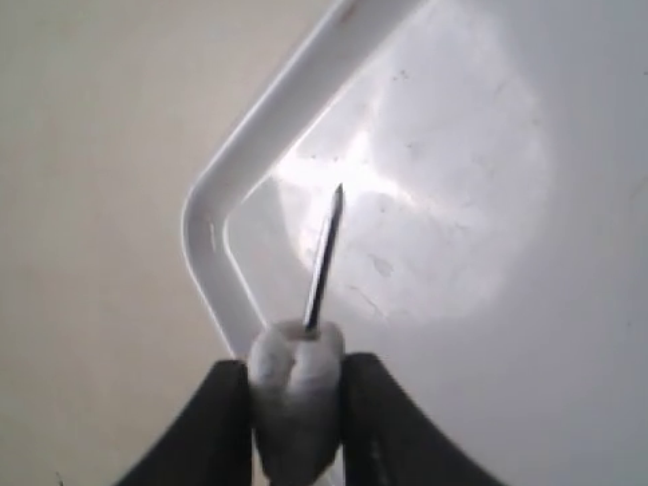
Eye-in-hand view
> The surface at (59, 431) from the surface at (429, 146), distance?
approximately 0.326 metres
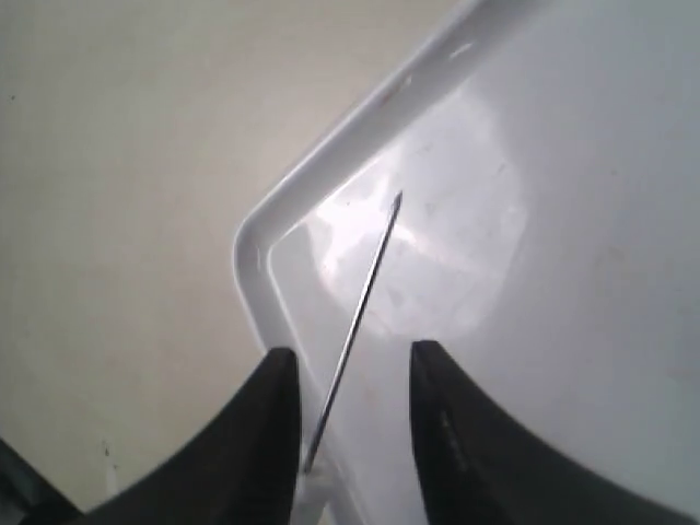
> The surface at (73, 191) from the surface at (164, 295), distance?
approximately 0.145 metres
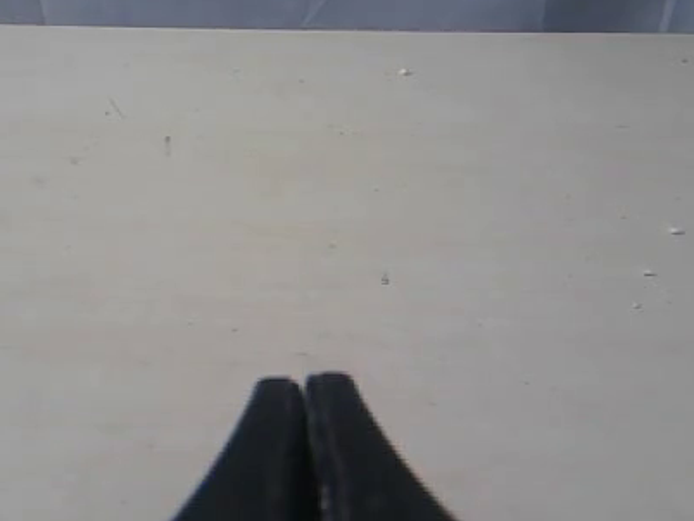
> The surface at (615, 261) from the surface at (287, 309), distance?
approximately 0.175 metres
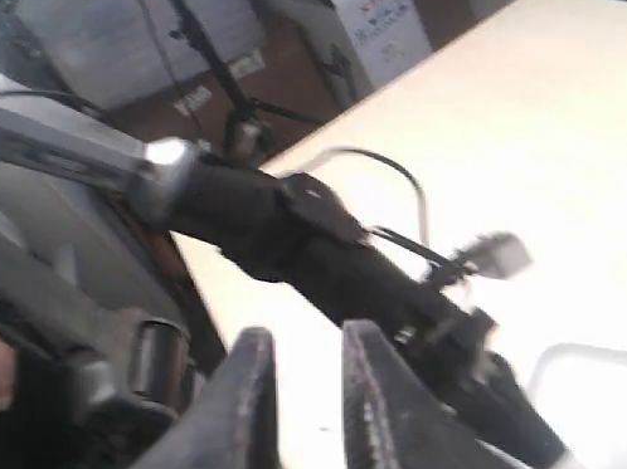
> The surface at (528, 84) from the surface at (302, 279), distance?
approximately 0.594 metres
